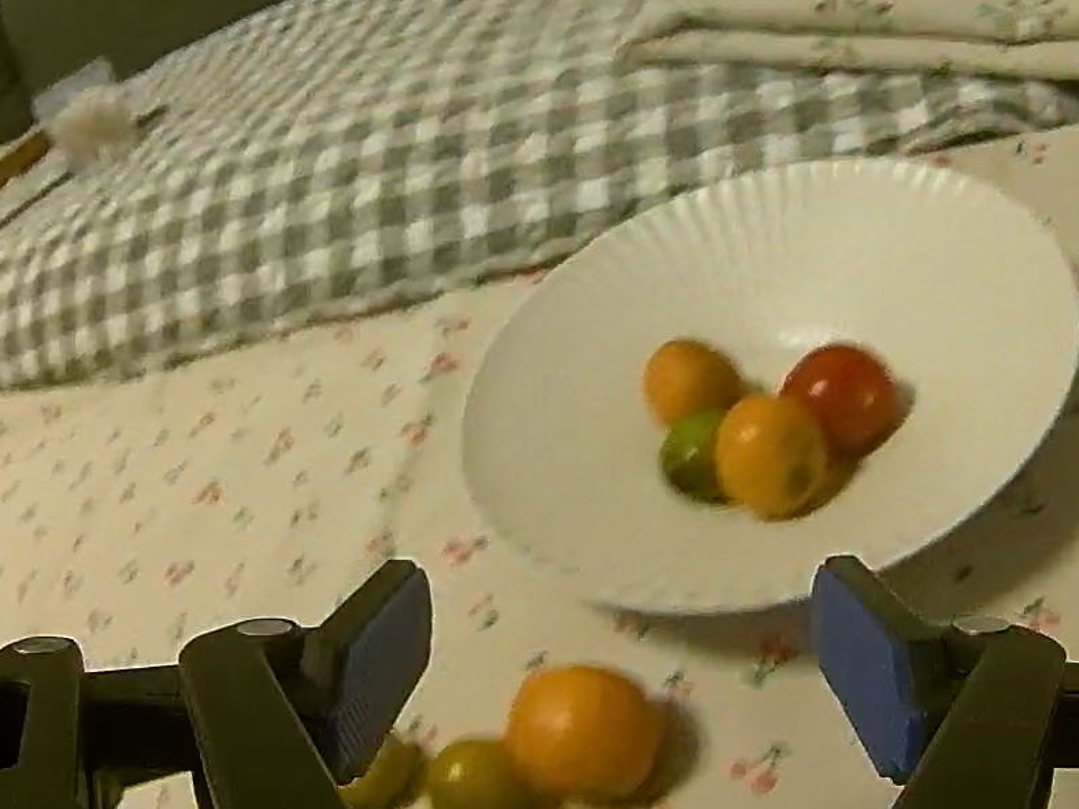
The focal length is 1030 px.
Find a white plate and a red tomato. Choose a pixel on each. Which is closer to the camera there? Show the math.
White plate: at (914, 262), depth ≈ 36.4 cm
Red tomato: at (845, 385), depth ≈ 31.7 cm
Compare the depths: 31.7 < 36.4
Closer: red tomato
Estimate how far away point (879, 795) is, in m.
0.24
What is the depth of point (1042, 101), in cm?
41.2
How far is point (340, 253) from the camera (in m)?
0.52
